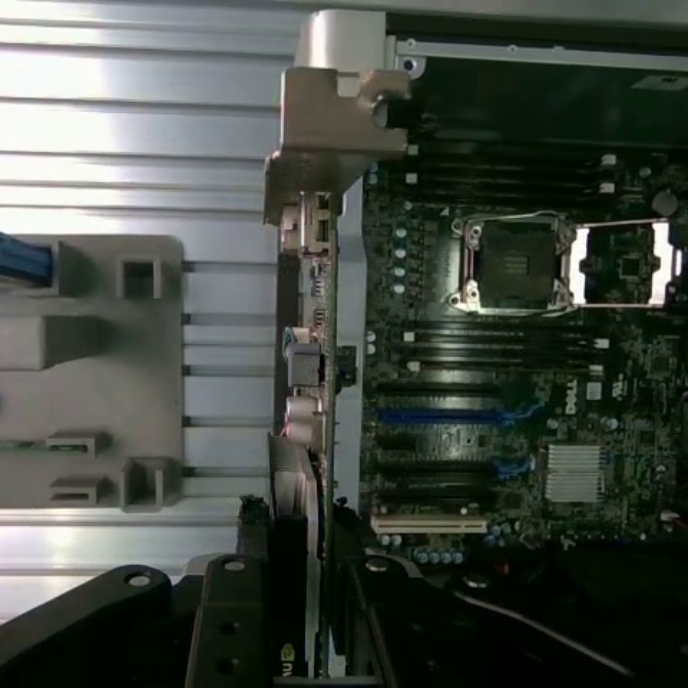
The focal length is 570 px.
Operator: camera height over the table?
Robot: 43.7 cm
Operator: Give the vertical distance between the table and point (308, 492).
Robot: 30.5 cm
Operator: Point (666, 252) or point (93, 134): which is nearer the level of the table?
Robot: Point (93, 134)
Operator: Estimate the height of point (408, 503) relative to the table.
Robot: 1.6 cm
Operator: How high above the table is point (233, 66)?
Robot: 0.0 cm
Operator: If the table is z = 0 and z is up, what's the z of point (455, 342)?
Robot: 1.8 cm
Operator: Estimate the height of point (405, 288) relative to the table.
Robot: 1.7 cm
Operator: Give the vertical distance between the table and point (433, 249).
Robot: 1.7 cm
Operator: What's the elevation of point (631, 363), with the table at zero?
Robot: 1.5 cm
